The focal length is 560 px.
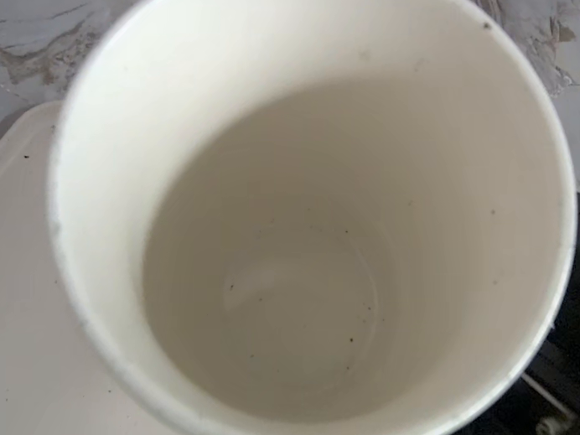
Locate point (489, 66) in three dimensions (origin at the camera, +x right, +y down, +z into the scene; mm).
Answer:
(36, -25, 99)

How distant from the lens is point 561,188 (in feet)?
0.295

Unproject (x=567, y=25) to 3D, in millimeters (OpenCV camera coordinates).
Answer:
(263, -169, 513)

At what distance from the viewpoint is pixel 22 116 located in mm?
352

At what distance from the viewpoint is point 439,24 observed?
10.1 cm

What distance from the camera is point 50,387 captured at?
33.1 centimetres

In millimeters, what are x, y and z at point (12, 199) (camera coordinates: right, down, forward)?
(-165, -11, 349)

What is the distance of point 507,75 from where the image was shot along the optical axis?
97 mm

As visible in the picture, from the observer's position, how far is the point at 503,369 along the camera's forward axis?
3.16 inches

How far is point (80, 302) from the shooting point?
80 mm

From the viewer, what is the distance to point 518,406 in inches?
4.79

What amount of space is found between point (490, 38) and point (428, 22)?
1.2cm

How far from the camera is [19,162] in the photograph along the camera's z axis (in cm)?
35.5
